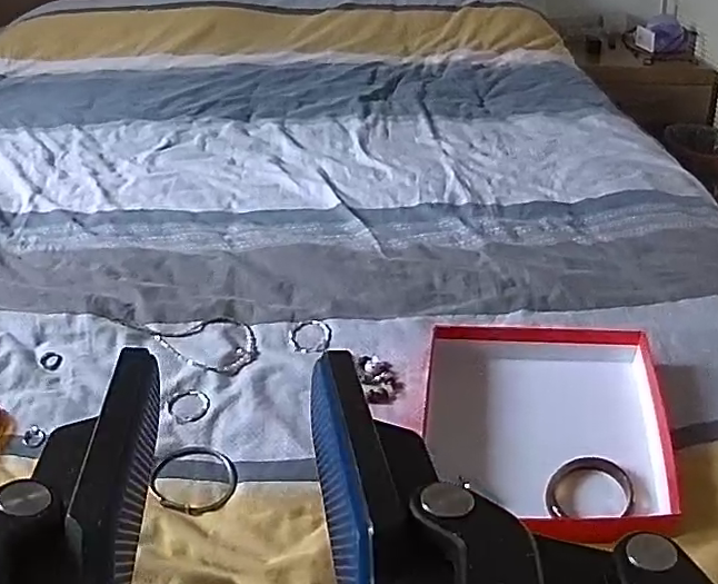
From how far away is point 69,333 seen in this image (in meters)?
0.667

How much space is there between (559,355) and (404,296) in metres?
0.185

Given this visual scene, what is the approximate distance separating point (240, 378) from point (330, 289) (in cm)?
16.2

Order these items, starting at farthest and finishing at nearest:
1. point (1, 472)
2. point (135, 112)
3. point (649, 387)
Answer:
point (135, 112)
point (649, 387)
point (1, 472)

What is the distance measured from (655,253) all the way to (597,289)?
0.127 meters

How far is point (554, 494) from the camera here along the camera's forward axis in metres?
0.516

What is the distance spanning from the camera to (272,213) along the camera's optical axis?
0.898 m

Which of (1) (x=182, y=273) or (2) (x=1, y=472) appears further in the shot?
(1) (x=182, y=273)

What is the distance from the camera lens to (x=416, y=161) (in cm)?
103.0

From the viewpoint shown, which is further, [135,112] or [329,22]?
[329,22]

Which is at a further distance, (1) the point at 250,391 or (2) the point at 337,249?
(2) the point at 337,249

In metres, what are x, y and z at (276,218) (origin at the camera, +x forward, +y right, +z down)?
(0.884, -0.107, -0.095)

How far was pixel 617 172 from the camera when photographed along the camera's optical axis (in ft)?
3.247

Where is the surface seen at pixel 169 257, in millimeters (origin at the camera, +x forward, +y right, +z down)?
(801, -226, -40)

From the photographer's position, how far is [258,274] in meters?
0.772

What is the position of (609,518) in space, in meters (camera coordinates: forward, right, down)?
(0.461, 0.187, 0.168)

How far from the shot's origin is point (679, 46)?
1.848m

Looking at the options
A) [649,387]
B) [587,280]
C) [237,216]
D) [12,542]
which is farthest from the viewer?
[237,216]

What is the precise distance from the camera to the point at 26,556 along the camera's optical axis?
0.068 meters

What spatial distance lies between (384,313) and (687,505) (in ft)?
1.186

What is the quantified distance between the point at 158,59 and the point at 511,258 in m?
1.053

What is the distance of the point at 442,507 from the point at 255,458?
0.487 meters

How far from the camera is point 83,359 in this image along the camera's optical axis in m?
0.640
